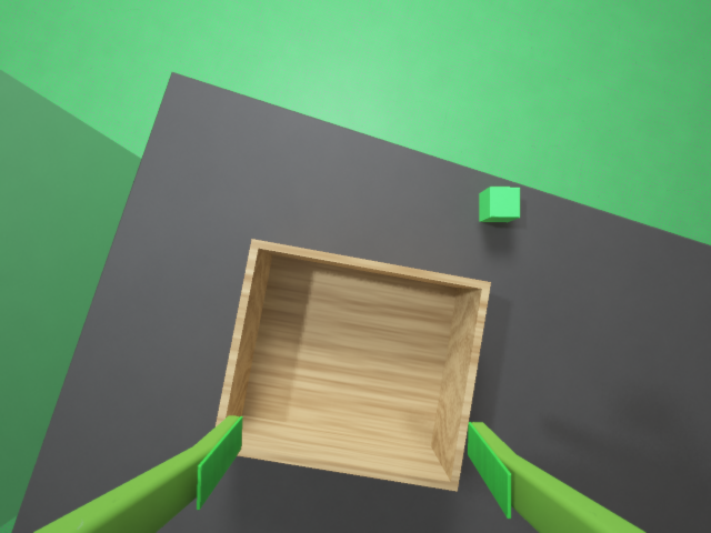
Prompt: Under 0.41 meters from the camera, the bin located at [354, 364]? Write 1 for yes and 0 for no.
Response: 1

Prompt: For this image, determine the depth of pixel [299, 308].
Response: 0.296 meters

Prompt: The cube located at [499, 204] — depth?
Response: 0.286 meters

